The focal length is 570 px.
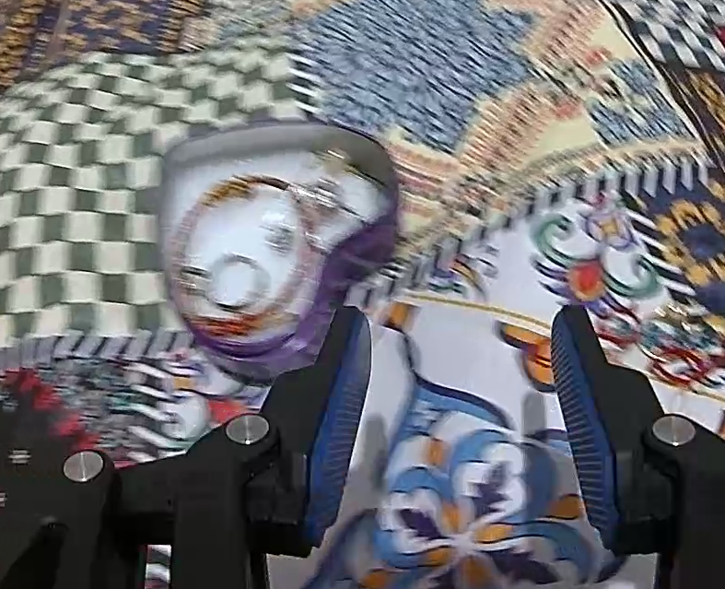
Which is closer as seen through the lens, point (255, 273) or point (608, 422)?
point (608, 422)

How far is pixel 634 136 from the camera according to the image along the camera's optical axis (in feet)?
0.697

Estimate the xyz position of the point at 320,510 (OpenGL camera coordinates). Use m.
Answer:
(-0.007, -0.033, -0.081)

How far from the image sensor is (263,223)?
0.212m

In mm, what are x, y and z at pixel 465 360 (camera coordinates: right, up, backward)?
(32, -22, -179)

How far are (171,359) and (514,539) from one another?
141mm

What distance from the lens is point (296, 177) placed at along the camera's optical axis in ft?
0.717

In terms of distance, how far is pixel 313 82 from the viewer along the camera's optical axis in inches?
10.40

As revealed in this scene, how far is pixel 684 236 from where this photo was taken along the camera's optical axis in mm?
191

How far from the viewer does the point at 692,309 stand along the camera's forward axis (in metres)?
0.174

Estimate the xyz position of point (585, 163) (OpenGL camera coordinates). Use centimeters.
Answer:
(8.7, 5.0, -20.4)

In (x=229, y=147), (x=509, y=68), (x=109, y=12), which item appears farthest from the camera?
(x=109, y=12)

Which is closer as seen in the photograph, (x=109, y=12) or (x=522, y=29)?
(x=522, y=29)

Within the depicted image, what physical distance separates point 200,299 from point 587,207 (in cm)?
14.5

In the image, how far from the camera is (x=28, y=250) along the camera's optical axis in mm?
222

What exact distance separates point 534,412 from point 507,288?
4.5 cm

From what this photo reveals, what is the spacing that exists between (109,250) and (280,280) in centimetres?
8.8

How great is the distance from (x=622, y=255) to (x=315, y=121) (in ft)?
0.503

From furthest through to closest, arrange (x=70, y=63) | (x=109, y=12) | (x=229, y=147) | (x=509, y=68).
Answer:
1. (x=109, y=12)
2. (x=70, y=63)
3. (x=509, y=68)
4. (x=229, y=147)

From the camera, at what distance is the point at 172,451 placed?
0.619ft

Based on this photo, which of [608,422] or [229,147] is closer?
[608,422]

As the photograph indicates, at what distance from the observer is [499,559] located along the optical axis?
139 millimetres

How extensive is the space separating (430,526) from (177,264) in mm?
127
